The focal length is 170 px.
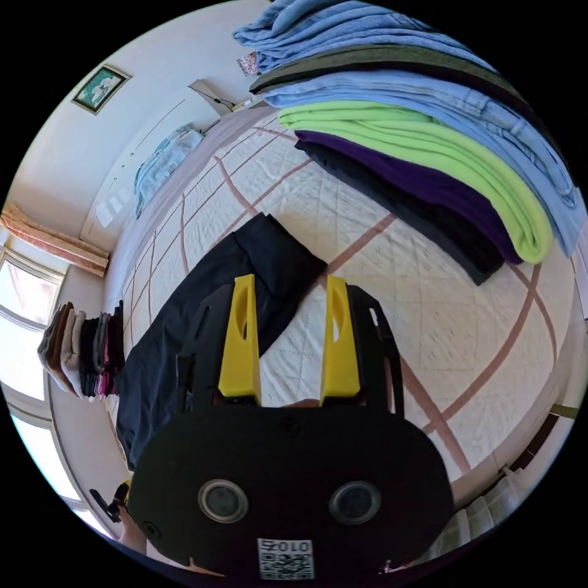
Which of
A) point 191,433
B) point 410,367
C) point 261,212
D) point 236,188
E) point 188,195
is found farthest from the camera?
point 188,195

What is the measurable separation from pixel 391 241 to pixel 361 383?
16.1 centimetres

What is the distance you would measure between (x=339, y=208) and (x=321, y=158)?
107mm

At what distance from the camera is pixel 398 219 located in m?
0.165

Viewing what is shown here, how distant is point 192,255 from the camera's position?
31.3 centimetres

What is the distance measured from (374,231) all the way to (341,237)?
3.9cm

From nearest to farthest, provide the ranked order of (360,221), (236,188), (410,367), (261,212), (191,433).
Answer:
1. (191,433)
2. (410,367)
3. (360,221)
4. (261,212)
5. (236,188)

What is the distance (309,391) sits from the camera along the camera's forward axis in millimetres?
158

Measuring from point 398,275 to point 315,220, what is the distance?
0.404 feet

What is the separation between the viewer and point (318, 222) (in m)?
0.205

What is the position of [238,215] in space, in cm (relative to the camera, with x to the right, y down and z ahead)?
(-10.3, -15.1, 27.9)

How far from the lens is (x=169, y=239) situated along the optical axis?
1.347ft

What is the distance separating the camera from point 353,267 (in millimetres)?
173

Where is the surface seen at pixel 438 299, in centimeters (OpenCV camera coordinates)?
(13.7, 0.0, 12.9)

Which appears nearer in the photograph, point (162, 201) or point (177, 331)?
point (177, 331)

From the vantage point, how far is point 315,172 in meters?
0.233

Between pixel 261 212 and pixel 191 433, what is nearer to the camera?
pixel 191 433

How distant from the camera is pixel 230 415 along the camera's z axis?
0.046 meters

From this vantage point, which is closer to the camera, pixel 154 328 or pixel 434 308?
pixel 434 308

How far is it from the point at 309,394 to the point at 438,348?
0.133 metres

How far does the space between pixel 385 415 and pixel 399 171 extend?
0.206 m

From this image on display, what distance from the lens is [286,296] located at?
184mm

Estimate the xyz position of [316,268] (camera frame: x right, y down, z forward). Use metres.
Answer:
(0.024, -0.033, 0.184)
